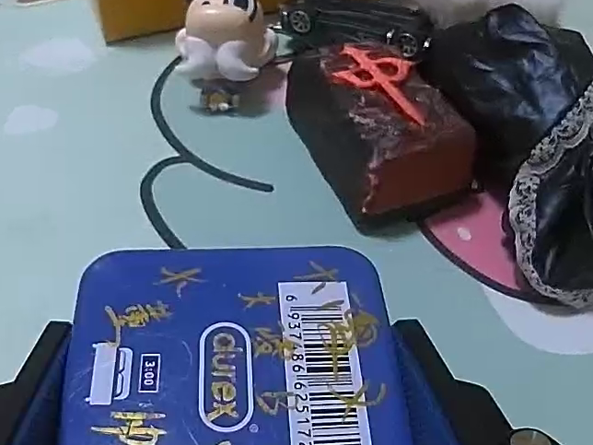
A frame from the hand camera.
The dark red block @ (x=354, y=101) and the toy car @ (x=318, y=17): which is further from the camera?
the toy car
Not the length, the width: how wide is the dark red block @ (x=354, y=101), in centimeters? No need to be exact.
4 centimeters
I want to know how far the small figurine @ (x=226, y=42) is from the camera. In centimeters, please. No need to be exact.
18 centimeters
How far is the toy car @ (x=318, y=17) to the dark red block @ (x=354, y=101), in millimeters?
59 millimeters
